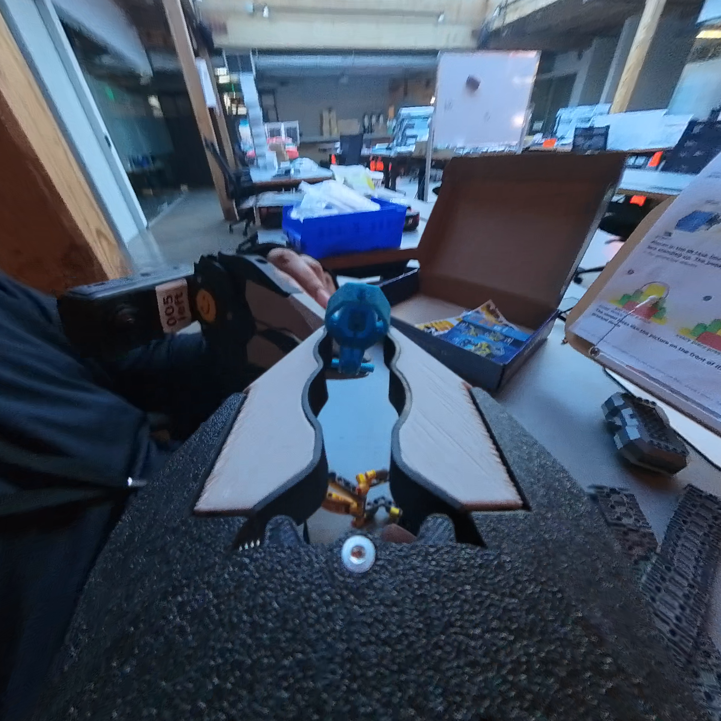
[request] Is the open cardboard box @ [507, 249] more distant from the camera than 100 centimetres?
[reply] No.
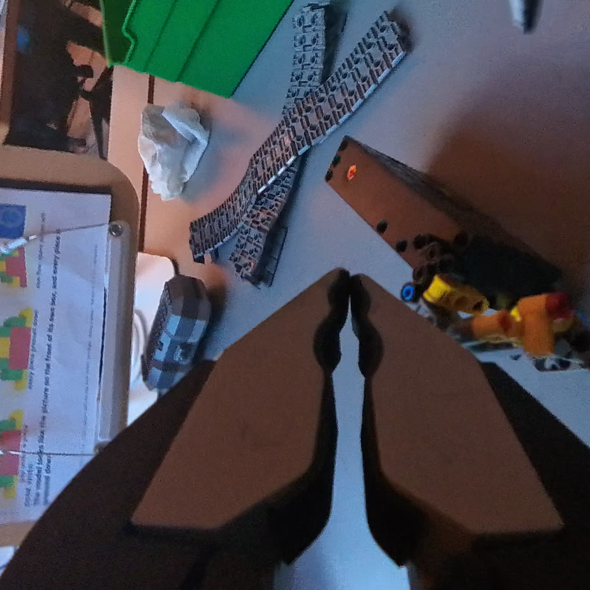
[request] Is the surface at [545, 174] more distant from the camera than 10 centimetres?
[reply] Yes.
